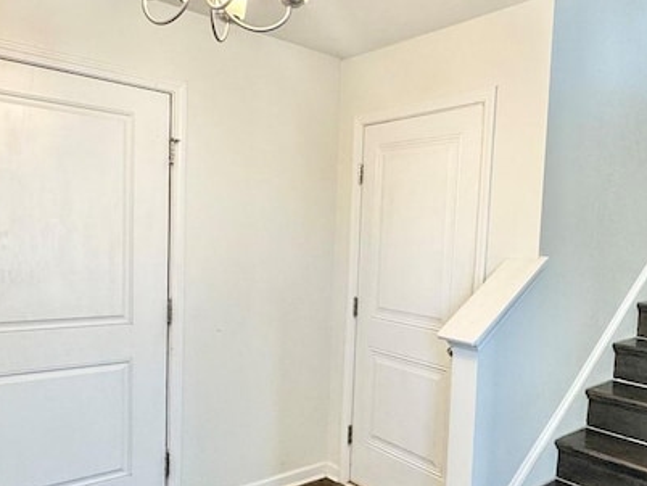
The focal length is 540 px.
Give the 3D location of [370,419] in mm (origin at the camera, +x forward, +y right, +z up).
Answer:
(2836, 257, -945)

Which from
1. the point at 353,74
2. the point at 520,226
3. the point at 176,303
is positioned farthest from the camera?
the point at 353,74

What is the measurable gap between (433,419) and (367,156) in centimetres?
137

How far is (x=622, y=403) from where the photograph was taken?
2294 millimetres

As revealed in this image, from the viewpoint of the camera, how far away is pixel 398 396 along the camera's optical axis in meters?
2.69

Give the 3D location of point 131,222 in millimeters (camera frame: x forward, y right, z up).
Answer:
(2411, -812, 79)

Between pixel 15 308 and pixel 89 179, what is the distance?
574mm

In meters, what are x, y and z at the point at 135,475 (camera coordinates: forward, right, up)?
(2.46, -0.84, -1.05)

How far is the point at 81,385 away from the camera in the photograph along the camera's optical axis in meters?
2.32

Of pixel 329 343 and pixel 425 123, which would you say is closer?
pixel 425 123

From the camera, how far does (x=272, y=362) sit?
2.85 metres

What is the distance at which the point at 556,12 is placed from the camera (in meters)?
2.08

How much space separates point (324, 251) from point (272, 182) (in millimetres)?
490

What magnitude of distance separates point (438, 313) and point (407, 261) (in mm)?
308

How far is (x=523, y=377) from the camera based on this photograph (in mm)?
2126

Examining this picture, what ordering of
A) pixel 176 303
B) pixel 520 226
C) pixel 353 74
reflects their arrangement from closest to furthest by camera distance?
1. pixel 520 226
2. pixel 176 303
3. pixel 353 74

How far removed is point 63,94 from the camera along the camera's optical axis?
2255mm

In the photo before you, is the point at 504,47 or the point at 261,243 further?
the point at 261,243

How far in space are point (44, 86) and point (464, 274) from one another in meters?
1.84

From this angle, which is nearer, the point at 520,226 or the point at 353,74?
the point at 520,226

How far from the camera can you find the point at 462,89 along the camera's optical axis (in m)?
2.39

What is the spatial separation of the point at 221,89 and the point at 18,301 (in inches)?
49.3

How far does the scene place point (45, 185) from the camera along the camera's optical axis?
87.8 inches
